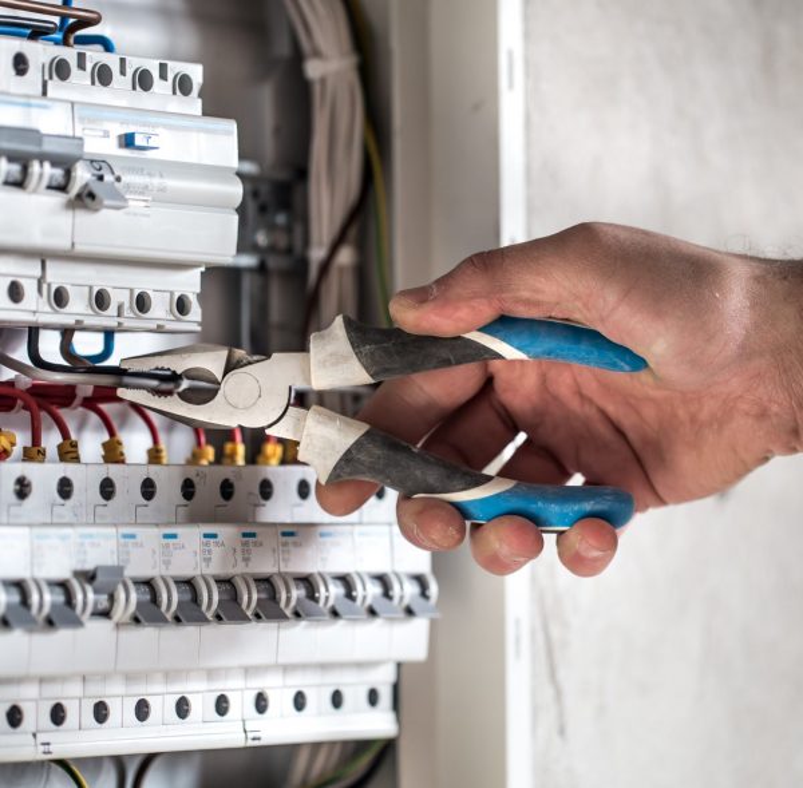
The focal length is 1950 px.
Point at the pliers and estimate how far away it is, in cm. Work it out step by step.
Location: (368, 444)
Endpoints: (123, 364), (629, 497)
Size in pixels = sqrt((629 - 123)**2 + (497 - 364)**2) = 523 px
Actual size ~ 19.0 cm
Depth = focal length * actual size / size in pixels = 1950 * 19.0 / 523 = 70.8 cm
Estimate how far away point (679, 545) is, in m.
0.862
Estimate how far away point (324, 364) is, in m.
0.702
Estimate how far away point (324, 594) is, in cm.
73.5
